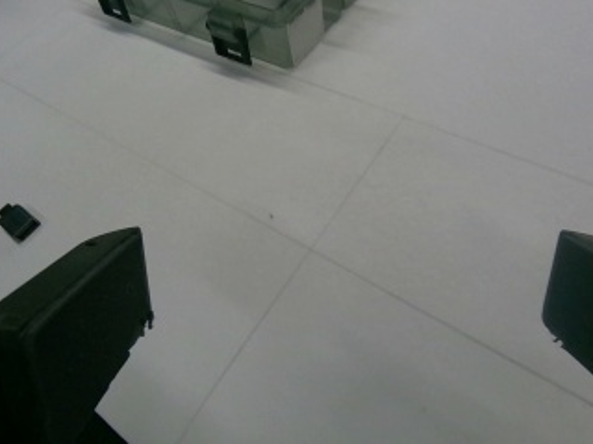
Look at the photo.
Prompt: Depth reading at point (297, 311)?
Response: 18 centimeters

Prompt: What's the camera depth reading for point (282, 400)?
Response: 16 centimeters

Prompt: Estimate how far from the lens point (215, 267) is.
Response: 20 centimeters

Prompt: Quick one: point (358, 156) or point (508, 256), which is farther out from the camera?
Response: Point (358, 156)

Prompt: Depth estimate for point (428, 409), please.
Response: 15 centimeters

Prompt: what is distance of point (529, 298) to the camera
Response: 16 centimeters

